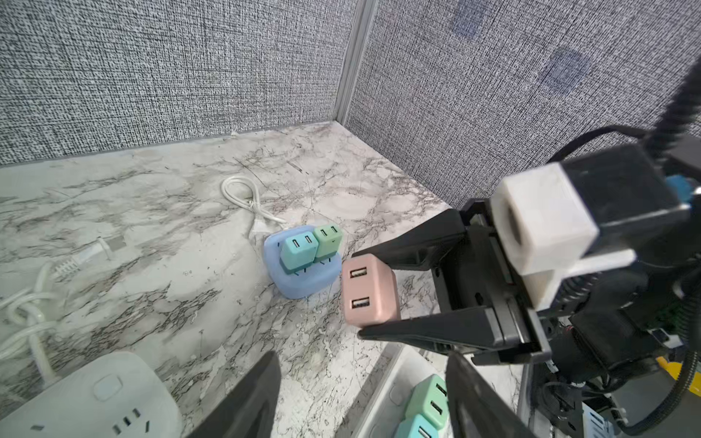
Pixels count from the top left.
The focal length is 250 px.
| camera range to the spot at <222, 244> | 36 centimeters |
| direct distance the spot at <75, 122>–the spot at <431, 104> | 73 centimeters |
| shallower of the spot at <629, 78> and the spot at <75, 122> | the spot at <75, 122> |
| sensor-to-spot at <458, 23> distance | 58 centimeters |
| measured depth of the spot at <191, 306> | 29 centimeters |
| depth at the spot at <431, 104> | 68 centimeters |
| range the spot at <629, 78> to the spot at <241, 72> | 77 centimeters |
